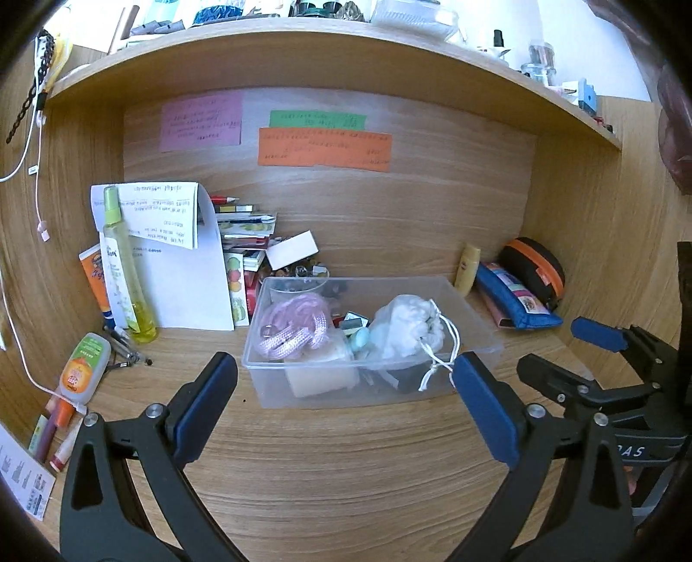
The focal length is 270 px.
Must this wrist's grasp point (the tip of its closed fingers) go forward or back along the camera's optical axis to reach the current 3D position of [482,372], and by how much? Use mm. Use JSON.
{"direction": "back", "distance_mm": 42}

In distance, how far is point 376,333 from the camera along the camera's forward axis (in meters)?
0.25

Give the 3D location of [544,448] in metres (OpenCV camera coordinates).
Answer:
(0.053, 0.045, 0.045)

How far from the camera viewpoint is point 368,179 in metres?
0.41

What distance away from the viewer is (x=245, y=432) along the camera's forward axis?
0.714 ft

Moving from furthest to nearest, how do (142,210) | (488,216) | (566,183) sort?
(488,216), (566,183), (142,210)

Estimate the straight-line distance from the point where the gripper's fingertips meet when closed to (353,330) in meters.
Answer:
0.13

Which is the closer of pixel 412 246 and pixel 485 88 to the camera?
pixel 485 88

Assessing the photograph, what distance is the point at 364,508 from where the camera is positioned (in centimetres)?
16.0

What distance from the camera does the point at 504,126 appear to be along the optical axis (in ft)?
1.24

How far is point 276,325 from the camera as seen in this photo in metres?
0.25

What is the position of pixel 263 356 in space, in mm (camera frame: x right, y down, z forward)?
(-74, 69, 223)

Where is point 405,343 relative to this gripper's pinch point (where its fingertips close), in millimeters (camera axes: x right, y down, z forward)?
(53, 21, 96)

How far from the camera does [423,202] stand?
1.443 ft

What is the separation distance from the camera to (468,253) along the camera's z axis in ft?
1.49

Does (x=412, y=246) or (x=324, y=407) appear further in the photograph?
(x=412, y=246)

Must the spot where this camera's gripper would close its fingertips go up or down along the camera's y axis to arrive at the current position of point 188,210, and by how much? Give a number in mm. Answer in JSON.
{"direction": "up", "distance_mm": 104}

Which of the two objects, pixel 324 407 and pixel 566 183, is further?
pixel 566 183

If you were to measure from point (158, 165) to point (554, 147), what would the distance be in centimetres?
72.0

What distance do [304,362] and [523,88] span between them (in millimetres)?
384

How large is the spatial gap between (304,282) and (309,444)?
207 mm

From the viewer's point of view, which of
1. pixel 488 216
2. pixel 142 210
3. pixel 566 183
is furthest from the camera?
pixel 488 216

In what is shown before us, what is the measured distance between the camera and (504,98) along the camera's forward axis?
252 mm

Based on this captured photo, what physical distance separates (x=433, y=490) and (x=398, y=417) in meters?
0.09

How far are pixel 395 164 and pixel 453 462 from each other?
42.0cm

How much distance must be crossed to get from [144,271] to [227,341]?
15.8 centimetres

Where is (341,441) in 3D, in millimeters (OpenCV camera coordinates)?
(-5, 155, 223)
